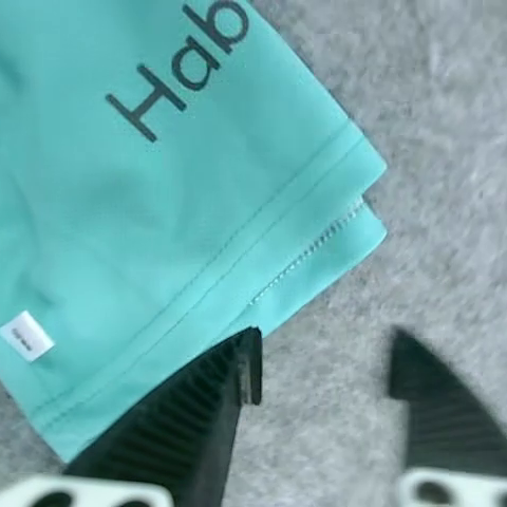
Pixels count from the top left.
The width of the small white tag is 16 mm.
Relative to the camera, the small white tag sits at a depth of 165 mm.
